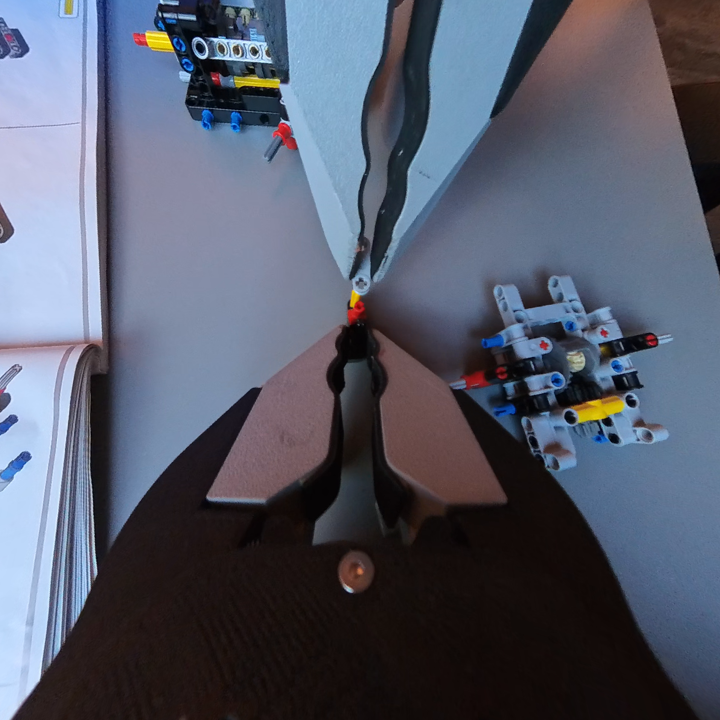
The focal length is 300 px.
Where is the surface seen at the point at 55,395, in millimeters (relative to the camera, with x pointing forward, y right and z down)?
(120, -120, 14)

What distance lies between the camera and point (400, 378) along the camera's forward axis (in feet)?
0.33

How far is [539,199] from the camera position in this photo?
0.19 meters

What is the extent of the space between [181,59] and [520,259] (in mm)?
204

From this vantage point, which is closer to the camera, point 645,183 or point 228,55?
point 228,55

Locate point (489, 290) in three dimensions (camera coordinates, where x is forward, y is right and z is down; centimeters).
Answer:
(16.9, 7.2, -3.8)

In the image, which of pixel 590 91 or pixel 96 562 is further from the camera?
pixel 590 91

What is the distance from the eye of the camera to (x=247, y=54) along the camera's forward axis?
0.15 meters

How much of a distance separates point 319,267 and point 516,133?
0.16 m

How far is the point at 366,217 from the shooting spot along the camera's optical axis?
0.568 ft

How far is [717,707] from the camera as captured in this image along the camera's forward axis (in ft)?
0.42

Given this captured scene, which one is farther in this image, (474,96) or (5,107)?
(5,107)

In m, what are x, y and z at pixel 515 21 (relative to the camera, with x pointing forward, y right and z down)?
(0.078, 0.040, -0.088)

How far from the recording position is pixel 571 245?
182mm

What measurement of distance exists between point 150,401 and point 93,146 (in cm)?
14.0

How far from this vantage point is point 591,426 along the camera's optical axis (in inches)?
5.39

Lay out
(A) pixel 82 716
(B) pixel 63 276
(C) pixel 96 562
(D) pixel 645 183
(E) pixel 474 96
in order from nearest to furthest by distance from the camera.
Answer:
(A) pixel 82 716
(E) pixel 474 96
(C) pixel 96 562
(B) pixel 63 276
(D) pixel 645 183

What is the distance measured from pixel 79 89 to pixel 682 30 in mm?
2280

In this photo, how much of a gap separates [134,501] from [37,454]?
1.52 inches

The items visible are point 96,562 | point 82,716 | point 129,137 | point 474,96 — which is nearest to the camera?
point 82,716

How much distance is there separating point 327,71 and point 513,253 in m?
0.14

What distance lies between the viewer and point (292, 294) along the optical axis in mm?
157

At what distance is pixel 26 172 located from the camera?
154 mm
